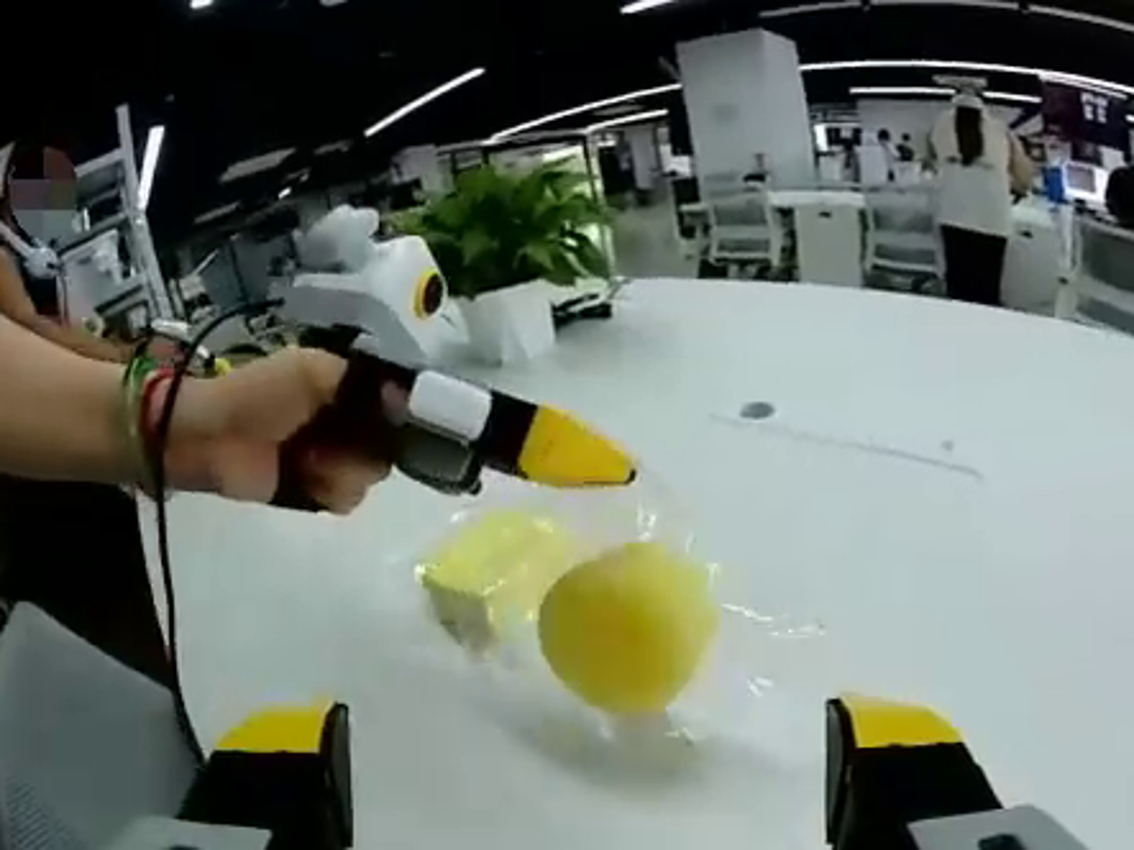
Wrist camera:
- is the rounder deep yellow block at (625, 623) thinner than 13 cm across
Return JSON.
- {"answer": true}
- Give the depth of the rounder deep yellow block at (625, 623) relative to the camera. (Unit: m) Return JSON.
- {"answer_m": 0.232}
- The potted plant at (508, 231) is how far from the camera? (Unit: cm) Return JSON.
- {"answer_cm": 72.9}
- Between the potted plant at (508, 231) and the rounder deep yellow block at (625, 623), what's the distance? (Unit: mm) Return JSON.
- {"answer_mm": 663}
